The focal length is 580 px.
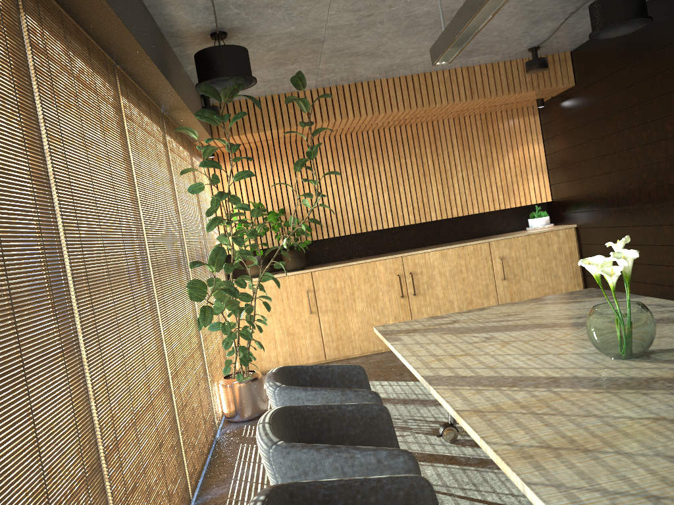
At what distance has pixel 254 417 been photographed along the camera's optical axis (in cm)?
576

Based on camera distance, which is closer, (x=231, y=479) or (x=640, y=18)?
(x=231, y=479)

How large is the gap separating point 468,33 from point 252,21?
1791 millimetres

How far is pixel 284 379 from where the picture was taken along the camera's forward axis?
142 inches

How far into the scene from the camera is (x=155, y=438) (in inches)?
134

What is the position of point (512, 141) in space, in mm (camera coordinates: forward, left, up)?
(8569, -2575, 1628)

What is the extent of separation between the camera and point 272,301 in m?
7.74

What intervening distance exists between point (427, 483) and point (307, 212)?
22.0 feet

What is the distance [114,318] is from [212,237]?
4.51m

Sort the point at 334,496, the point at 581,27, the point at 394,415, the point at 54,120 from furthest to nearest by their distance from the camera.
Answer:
the point at 581,27, the point at 394,415, the point at 54,120, the point at 334,496

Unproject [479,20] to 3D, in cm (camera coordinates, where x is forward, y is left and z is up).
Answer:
(368, -90, 147)

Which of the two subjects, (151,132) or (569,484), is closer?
(569,484)

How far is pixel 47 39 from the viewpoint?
2.73 meters

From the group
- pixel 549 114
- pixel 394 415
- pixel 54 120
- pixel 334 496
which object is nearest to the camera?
pixel 334 496

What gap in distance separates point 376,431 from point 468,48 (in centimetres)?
500

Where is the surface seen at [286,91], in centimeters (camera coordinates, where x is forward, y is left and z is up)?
(712, 61, 196)

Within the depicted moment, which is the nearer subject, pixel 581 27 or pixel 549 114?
pixel 581 27

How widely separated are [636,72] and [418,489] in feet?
19.0

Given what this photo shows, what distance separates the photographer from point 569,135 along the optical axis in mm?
7835

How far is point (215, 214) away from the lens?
8.21m

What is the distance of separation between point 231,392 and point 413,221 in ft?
12.9

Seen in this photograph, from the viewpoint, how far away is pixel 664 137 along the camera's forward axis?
594cm

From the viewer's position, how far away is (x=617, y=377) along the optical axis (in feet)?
7.96
